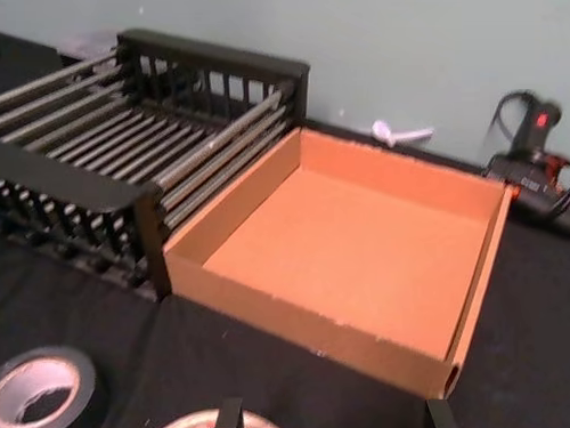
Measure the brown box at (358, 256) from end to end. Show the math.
Physical span ≈ 19.9 cm
Endpoints: (206, 208), (482, 296)
Span in pixels = √((482 - 206)² + (296 - 208)²) = 290 px
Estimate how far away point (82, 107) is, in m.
0.436
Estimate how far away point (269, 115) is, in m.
0.390
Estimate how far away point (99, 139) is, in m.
0.448
